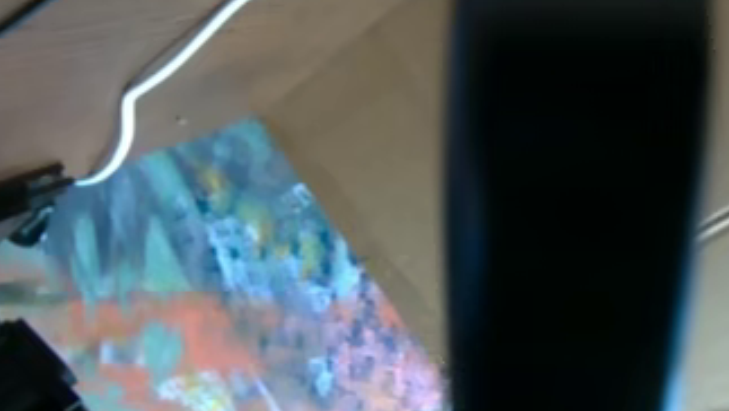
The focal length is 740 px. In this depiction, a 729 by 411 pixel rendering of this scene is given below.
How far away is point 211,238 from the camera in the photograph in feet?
3.71

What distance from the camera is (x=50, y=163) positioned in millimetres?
620

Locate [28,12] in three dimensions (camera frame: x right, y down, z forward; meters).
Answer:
(-0.151, -0.087, 0.378)

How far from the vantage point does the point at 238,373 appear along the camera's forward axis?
1206mm

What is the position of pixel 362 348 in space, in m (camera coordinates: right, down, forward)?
(-0.001, 0.214, 1.103)

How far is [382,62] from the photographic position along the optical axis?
0.94 m

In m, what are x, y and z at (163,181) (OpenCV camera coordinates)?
(-0.278, -0.031, 1.122)

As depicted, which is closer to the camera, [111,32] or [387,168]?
[111,32]

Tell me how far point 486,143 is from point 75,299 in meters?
1.31

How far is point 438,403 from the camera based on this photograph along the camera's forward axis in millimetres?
1083

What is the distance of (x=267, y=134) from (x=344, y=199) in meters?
0.14

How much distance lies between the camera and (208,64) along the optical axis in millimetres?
642

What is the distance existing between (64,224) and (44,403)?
773 millimetres

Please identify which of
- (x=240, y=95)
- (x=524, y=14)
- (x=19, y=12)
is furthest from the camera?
(x=240, y=95)

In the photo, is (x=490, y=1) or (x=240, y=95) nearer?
(x=490, y=1)

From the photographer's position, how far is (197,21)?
20.92 inches

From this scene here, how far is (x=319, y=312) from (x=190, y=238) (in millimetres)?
217

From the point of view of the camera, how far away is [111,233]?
1181 mm

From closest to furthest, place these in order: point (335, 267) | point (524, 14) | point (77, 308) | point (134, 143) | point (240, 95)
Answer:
point (524, 14), point (134, 143), point (240, 95), point (335, 267), point (77, 308)

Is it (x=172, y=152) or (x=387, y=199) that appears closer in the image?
(x=387, y=199)

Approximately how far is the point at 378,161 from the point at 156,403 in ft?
2.01

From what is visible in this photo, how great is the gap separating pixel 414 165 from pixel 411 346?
27.6 cm

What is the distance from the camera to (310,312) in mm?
1117
